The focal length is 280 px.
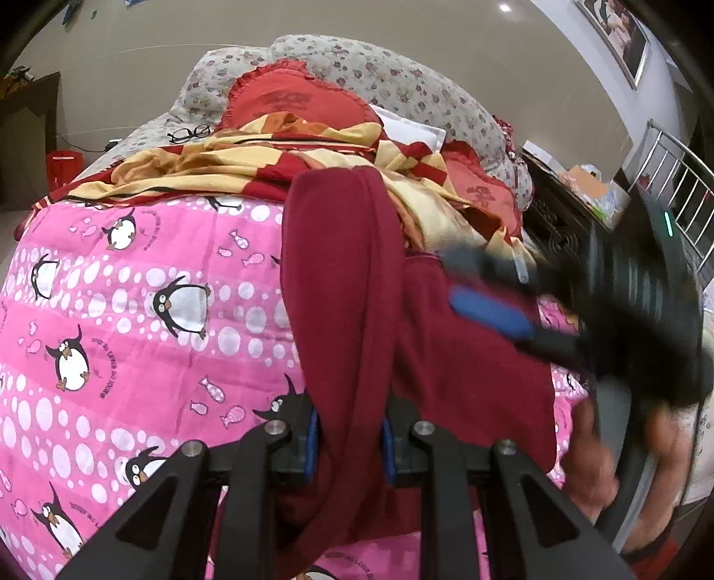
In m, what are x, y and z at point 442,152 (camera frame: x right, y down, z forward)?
(0.316, -0.492, 0.743)

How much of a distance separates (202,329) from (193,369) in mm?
33

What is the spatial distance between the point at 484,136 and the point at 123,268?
41.61 inches

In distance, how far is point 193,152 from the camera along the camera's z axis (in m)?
0.364

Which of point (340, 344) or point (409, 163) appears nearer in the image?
point (340, 344)

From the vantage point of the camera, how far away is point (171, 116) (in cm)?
55.9

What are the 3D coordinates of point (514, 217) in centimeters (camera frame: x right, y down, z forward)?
(59.0, -30.5, 78.1)

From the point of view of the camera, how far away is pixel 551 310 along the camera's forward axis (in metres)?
0.490

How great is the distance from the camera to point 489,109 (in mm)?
915

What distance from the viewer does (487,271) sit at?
107 millimetres

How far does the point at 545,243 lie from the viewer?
99.7cm

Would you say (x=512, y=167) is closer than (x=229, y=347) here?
No

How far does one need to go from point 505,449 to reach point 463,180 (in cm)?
87.1

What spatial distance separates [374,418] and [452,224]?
31.4cm

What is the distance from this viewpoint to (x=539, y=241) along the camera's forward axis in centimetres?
102.4

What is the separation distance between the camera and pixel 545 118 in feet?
2.985

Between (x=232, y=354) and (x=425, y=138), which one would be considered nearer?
(x=232, y=354)

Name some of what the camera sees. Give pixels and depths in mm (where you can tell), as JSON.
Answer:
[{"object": "dark red garment", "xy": [450, 352]}, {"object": "pink penguin quilt", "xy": [134, 321], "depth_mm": 176}]
